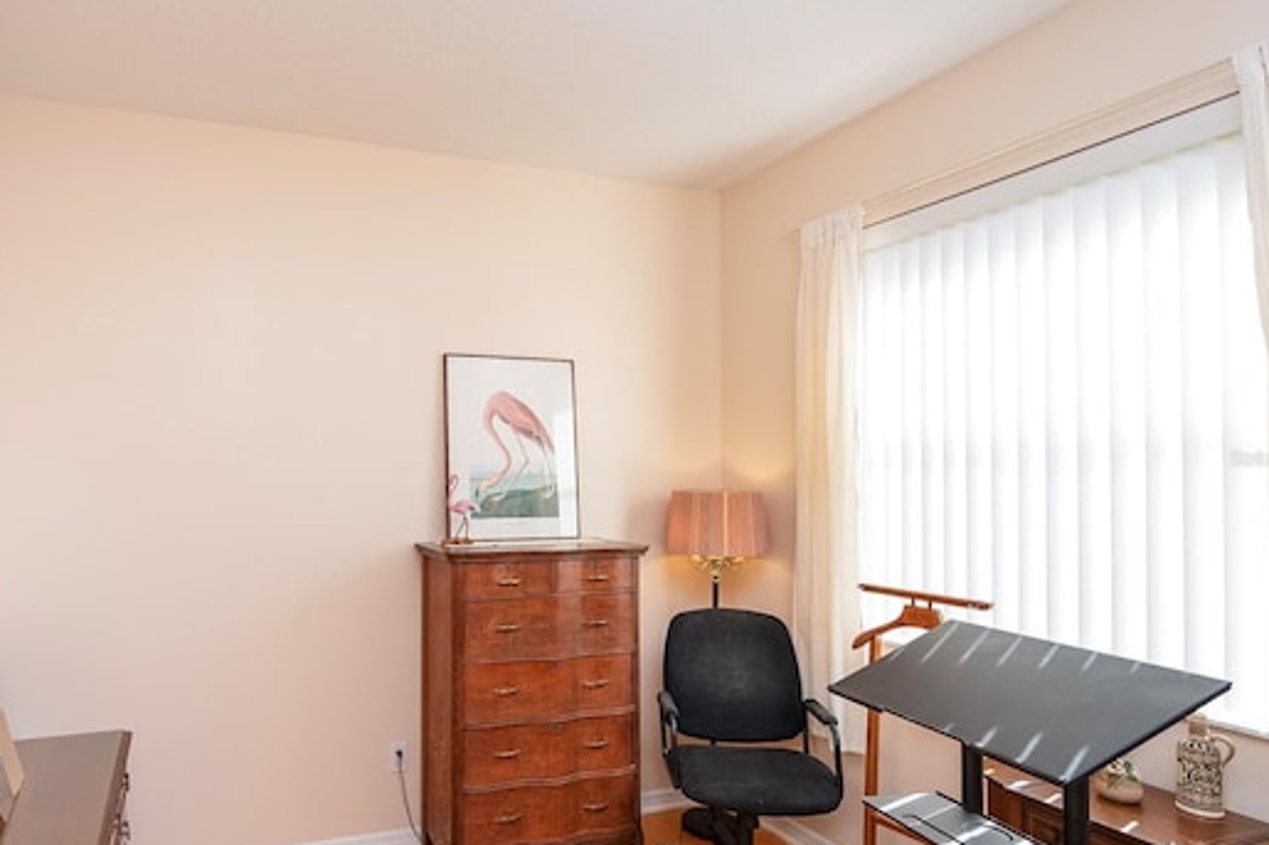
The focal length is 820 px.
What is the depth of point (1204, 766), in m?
1.989
